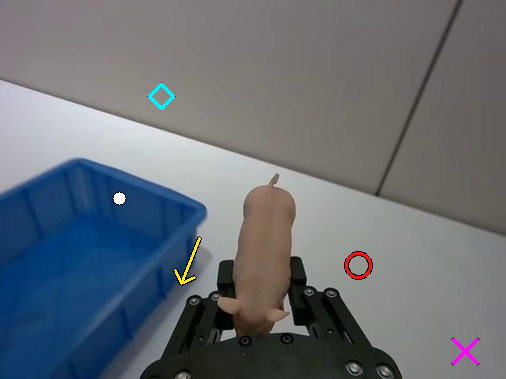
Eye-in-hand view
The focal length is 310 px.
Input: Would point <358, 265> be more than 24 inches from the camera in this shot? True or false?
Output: False
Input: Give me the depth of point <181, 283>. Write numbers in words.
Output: Thirteen inches
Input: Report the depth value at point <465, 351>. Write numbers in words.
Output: Twelve inches
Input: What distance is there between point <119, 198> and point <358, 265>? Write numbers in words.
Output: Eleven inches
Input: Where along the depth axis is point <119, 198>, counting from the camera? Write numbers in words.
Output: Fourteen inches
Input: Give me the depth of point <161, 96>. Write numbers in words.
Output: Twenty-two inches
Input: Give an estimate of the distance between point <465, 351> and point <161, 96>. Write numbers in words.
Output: Twenty-two inches
